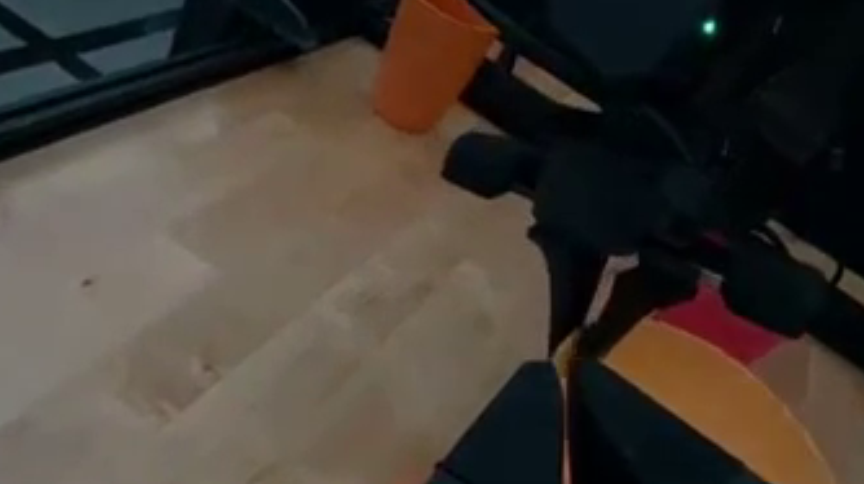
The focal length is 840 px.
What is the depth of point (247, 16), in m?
0.66
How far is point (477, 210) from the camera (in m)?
0.63
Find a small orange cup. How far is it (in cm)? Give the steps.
Position in the image: (441, 37)
Endpoints: (388, 42), (473, 72)
Size in pixels = √((473 − 388)² + (72 − 42)²) = 90 px
Physical size ≈ 6.9 cm
Distance from the camera = focal length × physical size ÷ size in pixels = 840 × 6.9 ÷ 90 = 64.4 cm
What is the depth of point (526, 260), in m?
0.61
